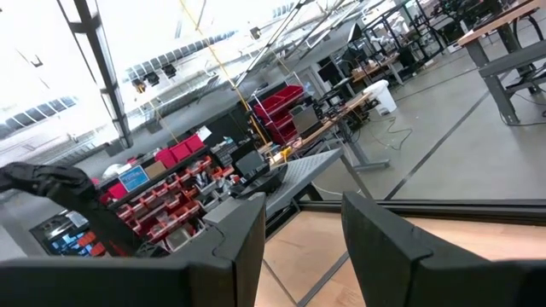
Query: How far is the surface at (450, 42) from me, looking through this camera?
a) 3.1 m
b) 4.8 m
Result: b
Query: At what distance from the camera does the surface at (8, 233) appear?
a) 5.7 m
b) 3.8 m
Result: b
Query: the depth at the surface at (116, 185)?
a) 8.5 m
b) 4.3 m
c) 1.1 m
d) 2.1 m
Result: d
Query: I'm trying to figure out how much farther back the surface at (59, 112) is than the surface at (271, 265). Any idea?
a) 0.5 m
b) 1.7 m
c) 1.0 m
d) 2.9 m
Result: d
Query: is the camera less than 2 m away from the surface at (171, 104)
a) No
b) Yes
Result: a
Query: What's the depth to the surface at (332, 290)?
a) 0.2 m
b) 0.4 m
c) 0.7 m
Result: b
